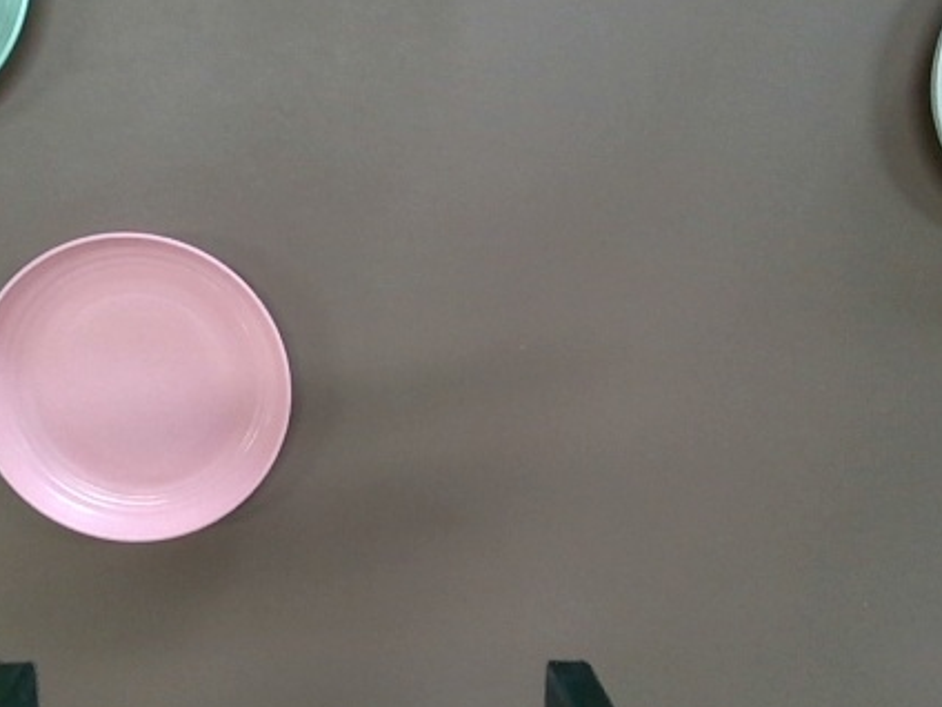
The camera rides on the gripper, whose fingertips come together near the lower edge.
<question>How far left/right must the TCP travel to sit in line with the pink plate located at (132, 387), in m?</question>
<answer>left by 0.132</answer>
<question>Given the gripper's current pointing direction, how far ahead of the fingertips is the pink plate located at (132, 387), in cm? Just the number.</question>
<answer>39.9</answer>
